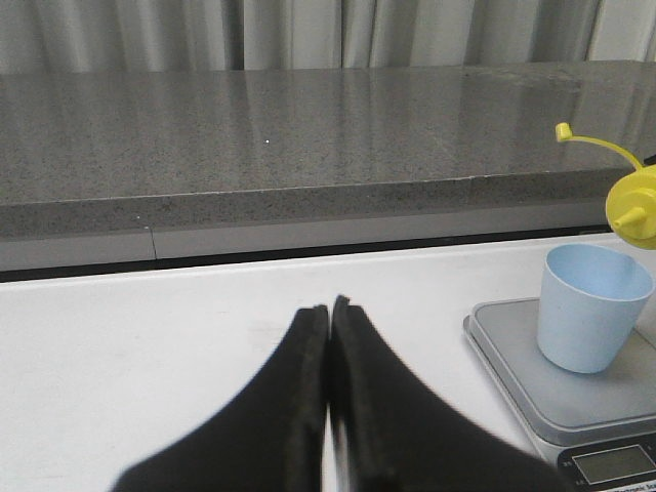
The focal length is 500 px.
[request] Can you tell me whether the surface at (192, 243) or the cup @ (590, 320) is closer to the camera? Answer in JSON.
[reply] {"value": "cup @ (590, 320)"}
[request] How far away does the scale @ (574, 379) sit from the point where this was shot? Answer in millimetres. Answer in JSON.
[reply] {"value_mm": 393}
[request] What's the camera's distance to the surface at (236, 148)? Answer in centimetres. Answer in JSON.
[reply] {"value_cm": 67.0}
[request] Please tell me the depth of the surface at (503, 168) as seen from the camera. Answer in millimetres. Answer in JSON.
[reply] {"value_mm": 614}
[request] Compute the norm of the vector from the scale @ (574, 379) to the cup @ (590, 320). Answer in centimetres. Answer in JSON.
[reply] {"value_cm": 6.2}
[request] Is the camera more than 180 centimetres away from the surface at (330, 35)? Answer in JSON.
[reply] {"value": false}
